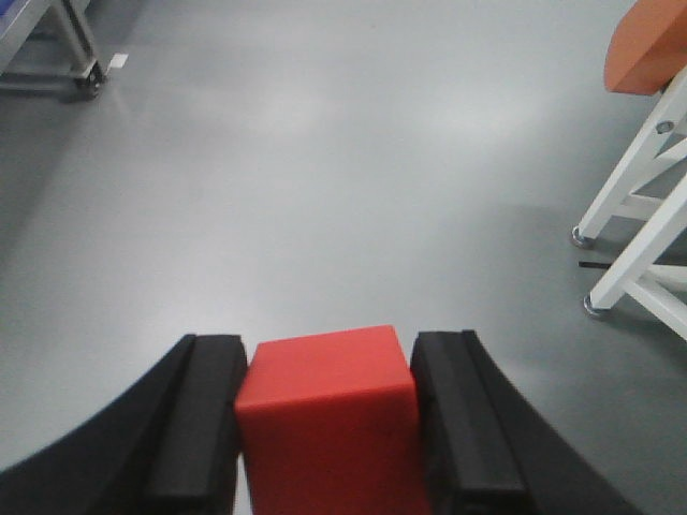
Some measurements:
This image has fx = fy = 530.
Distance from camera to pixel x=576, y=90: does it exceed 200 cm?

no

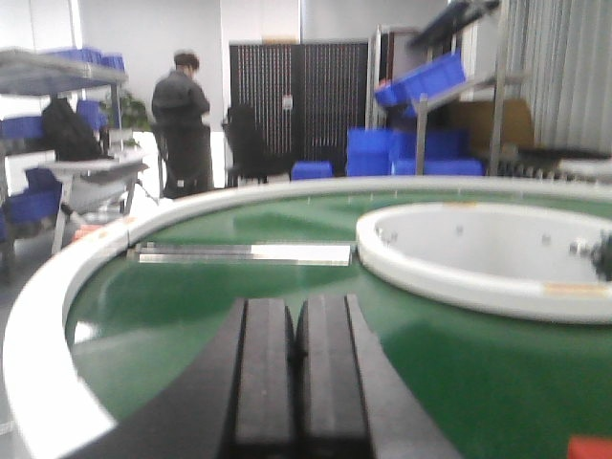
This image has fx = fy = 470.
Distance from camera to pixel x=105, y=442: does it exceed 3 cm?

yes

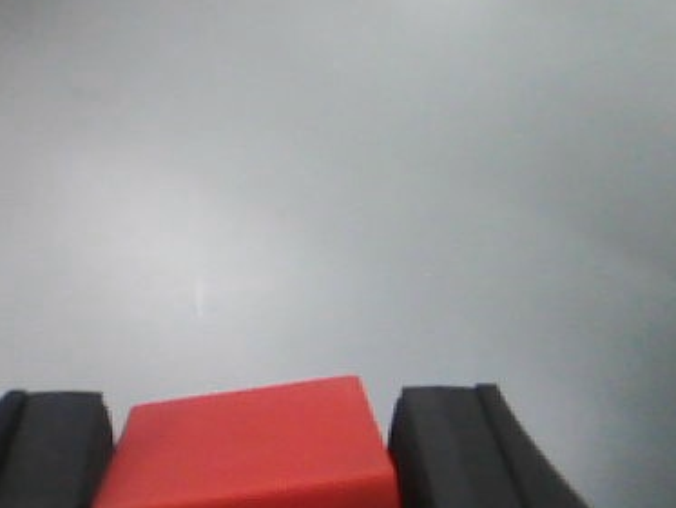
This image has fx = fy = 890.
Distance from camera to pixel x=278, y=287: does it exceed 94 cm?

yes

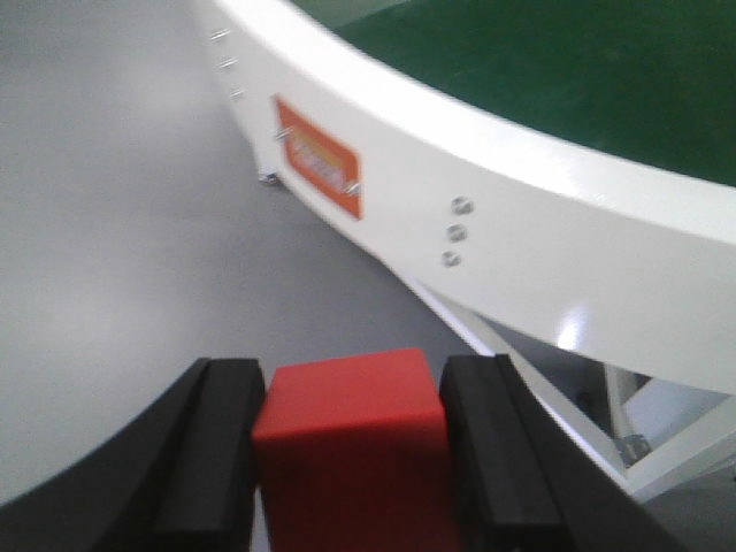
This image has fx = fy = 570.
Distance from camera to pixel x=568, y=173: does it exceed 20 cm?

yes

